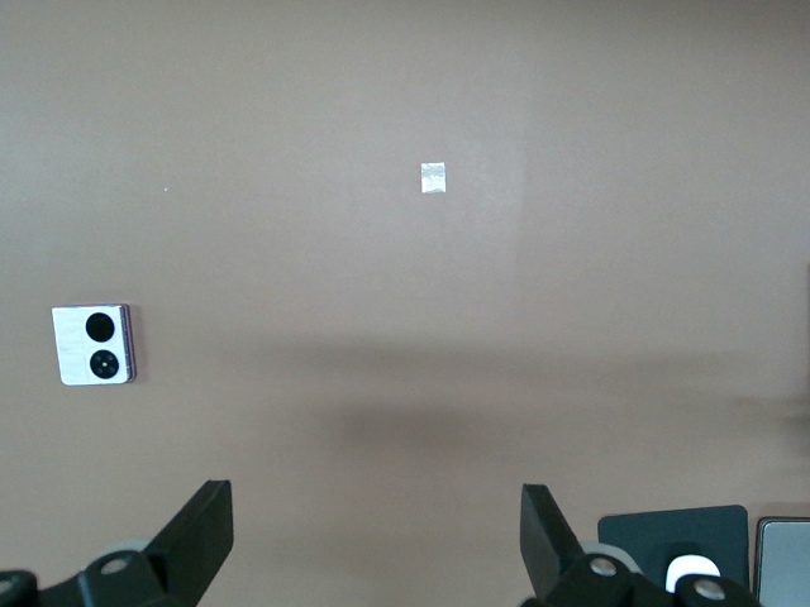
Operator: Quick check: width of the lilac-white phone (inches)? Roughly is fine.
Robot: 3
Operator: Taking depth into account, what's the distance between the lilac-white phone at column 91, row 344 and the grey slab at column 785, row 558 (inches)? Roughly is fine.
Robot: 31
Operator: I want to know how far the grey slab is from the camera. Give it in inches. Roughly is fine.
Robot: 21
